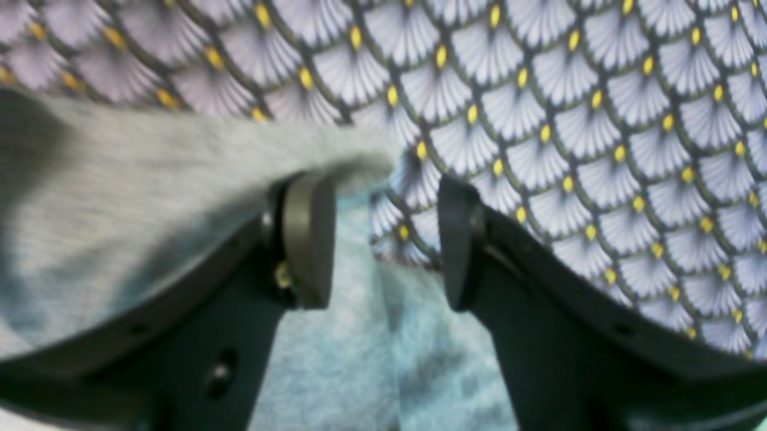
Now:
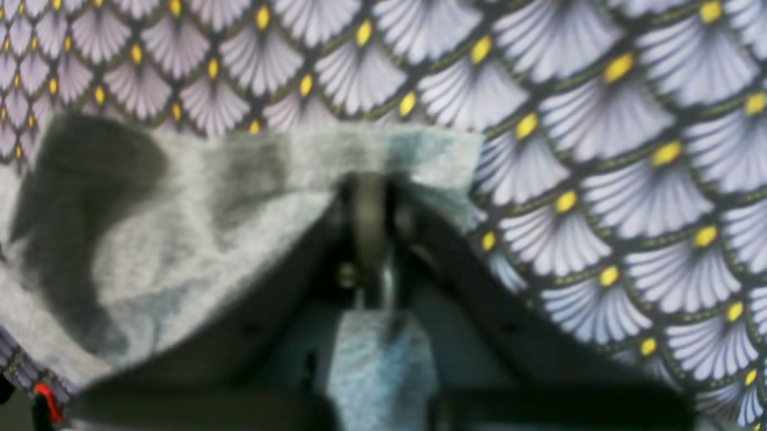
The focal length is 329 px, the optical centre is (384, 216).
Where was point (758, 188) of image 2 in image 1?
[523, 134]
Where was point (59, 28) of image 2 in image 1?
out of view
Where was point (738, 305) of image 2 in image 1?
[523, 208]
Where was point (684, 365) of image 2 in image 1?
hidden
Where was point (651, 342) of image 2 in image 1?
hidden
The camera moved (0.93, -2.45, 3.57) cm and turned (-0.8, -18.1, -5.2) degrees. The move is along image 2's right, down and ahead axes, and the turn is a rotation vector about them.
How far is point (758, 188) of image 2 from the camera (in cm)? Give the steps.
Match in image 1: (523, 134)
Lens distortion: too large to triangulate
Depth by eye: about 8.9 cm
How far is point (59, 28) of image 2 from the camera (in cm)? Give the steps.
Match in image 1: out of view, so can't triangulate
Depth by eye: about 13.6 cm
